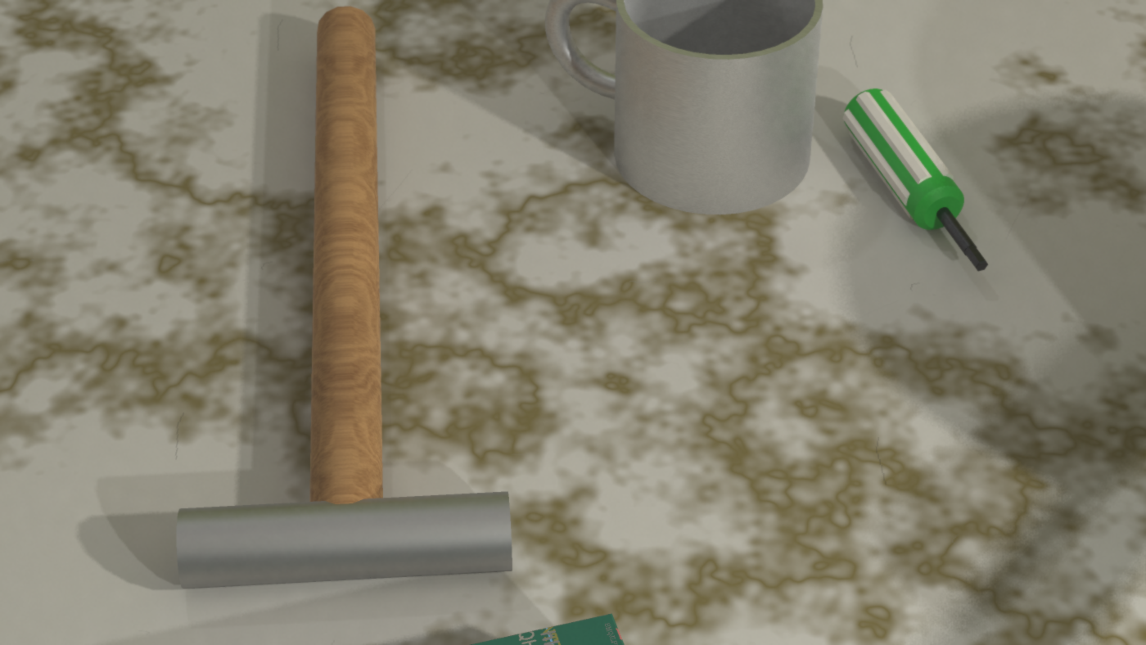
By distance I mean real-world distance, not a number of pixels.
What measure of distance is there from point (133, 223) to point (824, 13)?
0.322 metres

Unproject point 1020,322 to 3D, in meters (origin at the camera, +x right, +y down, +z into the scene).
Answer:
(0.169, 0.000, 0.890)

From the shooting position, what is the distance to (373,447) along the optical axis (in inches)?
31.92

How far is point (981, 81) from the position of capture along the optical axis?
100.5 cm

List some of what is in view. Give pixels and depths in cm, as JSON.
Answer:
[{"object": "mug", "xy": [706, 102], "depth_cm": 90.2}]

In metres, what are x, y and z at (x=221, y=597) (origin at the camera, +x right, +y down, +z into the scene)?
(-0.118, 0.092, 0.786)

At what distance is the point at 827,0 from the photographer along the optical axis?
3.450 feet

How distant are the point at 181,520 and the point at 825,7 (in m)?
0.417

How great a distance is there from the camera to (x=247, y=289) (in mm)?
904

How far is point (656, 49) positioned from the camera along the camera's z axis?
89.6 centimetres

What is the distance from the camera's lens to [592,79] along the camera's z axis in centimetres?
97.0

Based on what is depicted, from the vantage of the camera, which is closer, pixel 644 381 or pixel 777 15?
pixel 644 381

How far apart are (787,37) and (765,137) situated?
6.0cm

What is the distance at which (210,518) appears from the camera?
30.61 inches

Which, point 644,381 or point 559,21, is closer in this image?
point 644,381

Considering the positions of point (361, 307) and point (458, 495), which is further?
point (361, 307)

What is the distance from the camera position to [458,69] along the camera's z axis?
1.012 m

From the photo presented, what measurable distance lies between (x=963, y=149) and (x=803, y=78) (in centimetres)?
9.4
